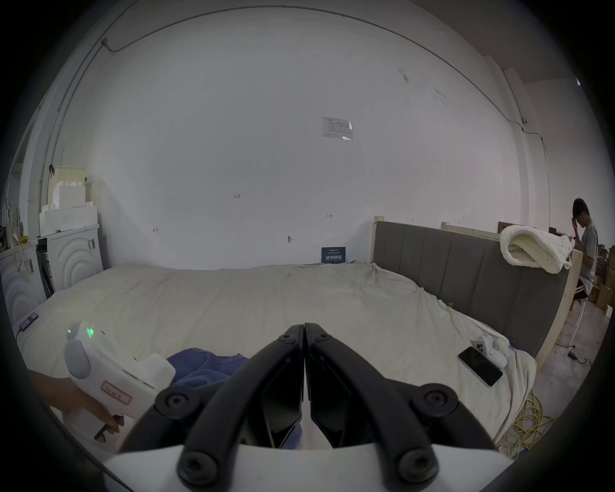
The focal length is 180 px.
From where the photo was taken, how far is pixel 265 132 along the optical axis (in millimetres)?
1033

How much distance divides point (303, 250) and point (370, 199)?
61.1 cm

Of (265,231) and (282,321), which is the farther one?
(265,231)

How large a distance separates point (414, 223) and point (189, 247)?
5.721 ft

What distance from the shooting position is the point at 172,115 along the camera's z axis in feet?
2.803

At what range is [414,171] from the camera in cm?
126.8

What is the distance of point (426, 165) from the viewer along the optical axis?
4.181 feet

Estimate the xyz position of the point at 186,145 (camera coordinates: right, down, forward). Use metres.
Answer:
(-0.829, -0.692, 0.940)

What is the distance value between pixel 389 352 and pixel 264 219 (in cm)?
100.4

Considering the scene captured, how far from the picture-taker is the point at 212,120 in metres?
0.940

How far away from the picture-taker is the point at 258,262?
1185 millimetres

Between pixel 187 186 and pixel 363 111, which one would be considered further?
pixel 363 111

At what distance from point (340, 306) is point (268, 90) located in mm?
1426

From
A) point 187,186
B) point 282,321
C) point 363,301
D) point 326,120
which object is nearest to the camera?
point 282,321

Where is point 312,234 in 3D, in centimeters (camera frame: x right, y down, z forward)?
(2.9, -8.0, 122.3)

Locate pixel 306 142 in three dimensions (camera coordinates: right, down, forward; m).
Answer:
(-0.008, -0.699, 1.094)

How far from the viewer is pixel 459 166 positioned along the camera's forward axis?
1343mm

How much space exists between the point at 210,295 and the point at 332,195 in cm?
95.1

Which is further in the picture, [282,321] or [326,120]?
[326,120]

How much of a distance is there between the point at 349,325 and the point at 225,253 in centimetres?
92.9

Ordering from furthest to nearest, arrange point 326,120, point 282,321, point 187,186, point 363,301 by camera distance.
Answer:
point 326,120, point 187,186, point 363,301, point 282,321

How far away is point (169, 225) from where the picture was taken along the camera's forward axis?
102.4cm

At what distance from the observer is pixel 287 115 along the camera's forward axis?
1032mm
